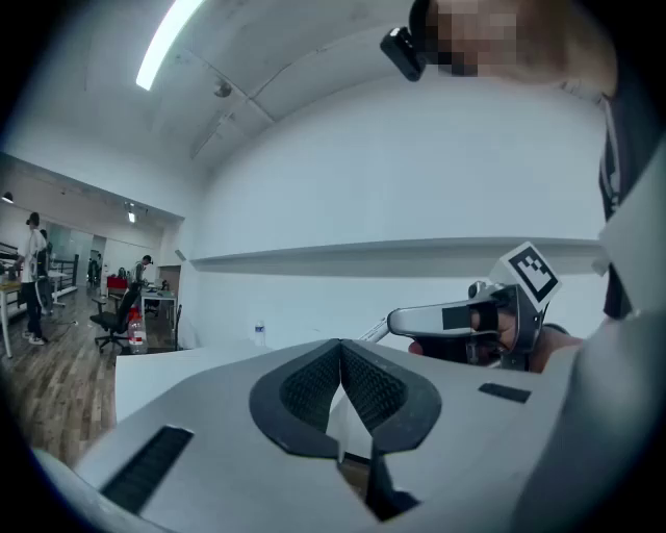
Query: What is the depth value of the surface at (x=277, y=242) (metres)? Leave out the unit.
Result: 0.920
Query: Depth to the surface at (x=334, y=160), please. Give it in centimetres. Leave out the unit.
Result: 82.4
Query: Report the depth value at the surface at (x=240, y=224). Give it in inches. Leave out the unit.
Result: 46.0
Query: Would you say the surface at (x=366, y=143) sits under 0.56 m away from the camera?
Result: No
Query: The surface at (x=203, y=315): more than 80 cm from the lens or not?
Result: Yes
